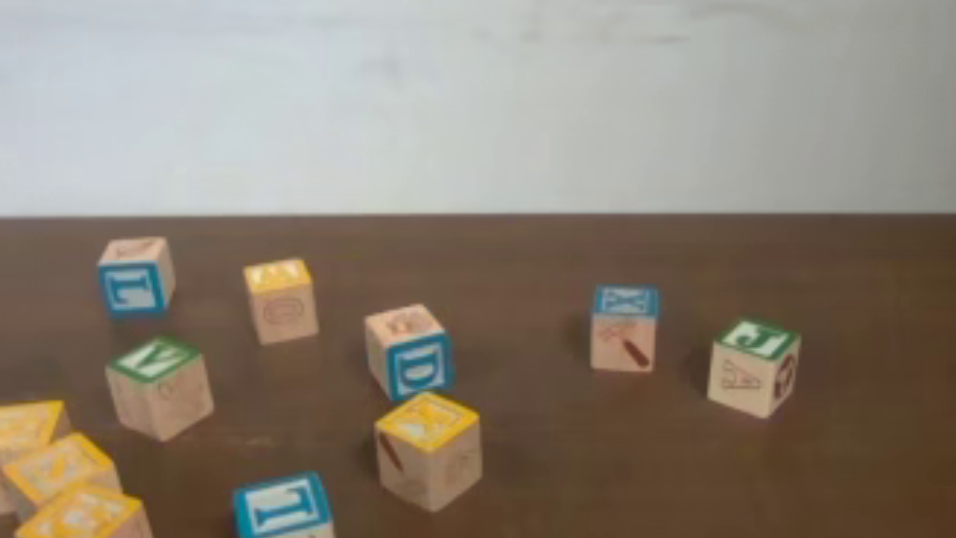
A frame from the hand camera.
**Question:** Depth of the blue-edged cube at 135,258 from the viewer? A rough figure will do.
**Answer:** approximately 50 cm

**Question:** What gripper opening do I need for the blue-edged cube at 135,258? A rough figure will do.
**Answer:** approximately 4 cm

